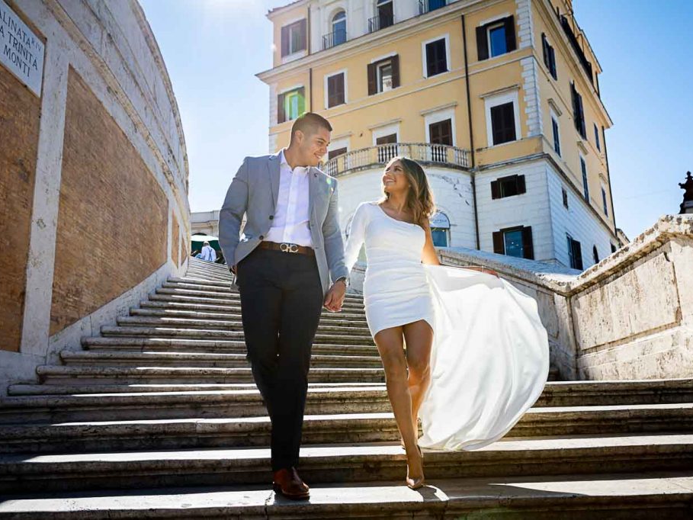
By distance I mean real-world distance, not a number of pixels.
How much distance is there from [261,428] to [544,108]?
20637 mm

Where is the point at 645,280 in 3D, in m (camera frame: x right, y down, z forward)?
(2.53, 0.17, 4.80)

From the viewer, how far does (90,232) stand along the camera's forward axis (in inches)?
251

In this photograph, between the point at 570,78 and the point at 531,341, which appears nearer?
the point at 531,341

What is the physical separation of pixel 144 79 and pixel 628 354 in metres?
7.79

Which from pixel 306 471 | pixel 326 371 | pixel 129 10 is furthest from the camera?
pixel 129 10

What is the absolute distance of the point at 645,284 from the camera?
4798 mm

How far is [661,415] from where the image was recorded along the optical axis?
3.46m

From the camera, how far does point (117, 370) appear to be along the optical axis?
16.2ft

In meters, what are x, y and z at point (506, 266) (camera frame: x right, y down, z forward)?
(2.03, 0.08, 7.26)

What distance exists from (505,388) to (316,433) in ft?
3.70

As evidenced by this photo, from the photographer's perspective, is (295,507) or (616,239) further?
(616,239)

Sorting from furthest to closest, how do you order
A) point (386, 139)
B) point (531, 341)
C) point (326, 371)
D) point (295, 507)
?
point (386, 139) → point (326, 371) → point (531, 341) → point (295, 507)

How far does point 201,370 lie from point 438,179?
16.8 metres

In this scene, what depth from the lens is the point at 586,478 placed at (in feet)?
9.34

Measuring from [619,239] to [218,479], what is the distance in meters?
34.5

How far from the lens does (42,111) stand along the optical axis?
5368 mm

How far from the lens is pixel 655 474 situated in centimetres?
287

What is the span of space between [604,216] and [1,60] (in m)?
28.7

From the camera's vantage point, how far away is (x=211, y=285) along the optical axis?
9.46m

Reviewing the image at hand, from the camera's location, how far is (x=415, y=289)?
3129mm

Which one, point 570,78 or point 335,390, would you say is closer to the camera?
point 335,390

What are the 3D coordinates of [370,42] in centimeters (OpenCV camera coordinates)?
(105, -930, 2453)
